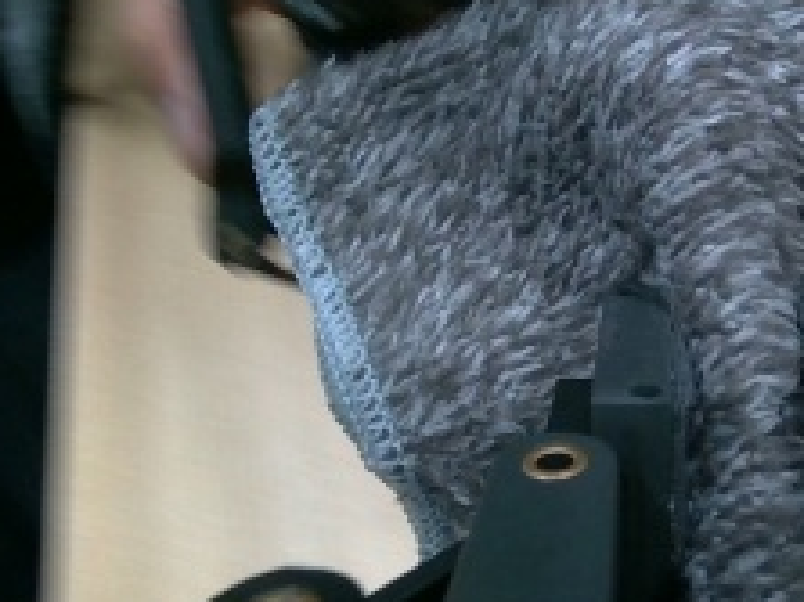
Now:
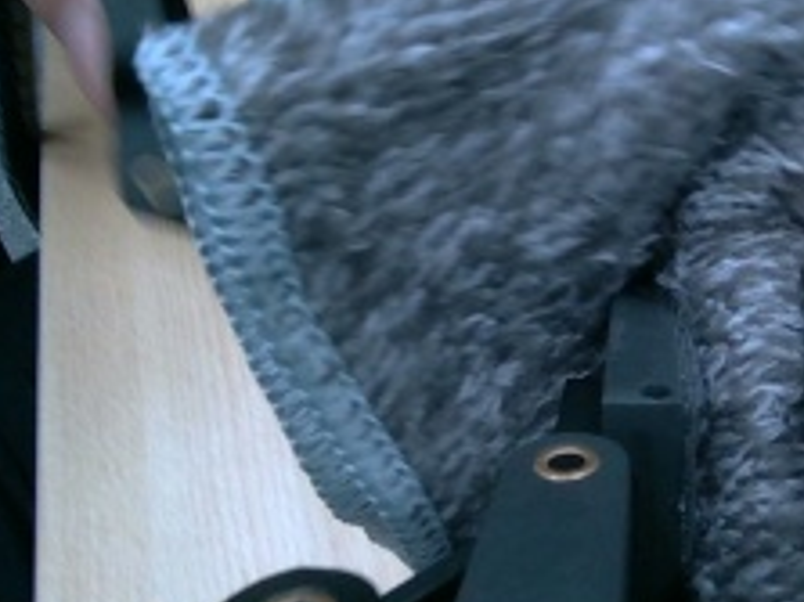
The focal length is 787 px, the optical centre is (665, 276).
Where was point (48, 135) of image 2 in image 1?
[86, 97]
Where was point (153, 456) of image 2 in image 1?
[173, 394]
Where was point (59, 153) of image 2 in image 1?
[98, 114]
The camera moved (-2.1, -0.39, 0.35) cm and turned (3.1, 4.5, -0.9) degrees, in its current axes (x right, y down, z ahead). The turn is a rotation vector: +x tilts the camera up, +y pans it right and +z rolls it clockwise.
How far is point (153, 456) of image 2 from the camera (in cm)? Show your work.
Match in image 1: (173, 394)
Lens distortion: small
With the camera's turn undone = (173, 394) rotated by (-3.1, -4.5, 0.9) degrees = (75, 437)
Shift in x = 75 - 153 = -78 px
Pixels from centre = 75 - 665 = -590 px
Depth = (focal length * move right - pixels from centre * move ahead) / shift = (787 * (-2.1) - (-590) * 0.35) / (-78) = (-1652.7 - (-206.5)) / (-78) = -1446.2 / (-78) = 18.5 cm
